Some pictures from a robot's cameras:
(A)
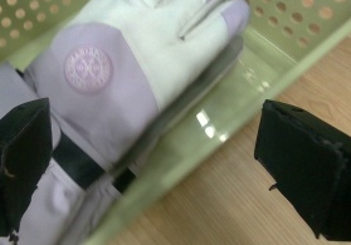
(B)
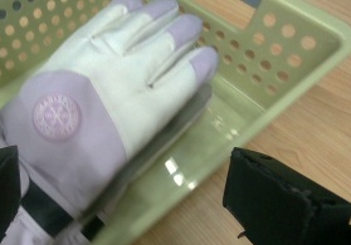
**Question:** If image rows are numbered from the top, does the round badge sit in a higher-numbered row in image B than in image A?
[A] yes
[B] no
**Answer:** A

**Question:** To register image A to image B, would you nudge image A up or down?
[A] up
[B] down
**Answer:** B

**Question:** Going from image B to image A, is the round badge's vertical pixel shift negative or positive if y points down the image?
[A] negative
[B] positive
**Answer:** A

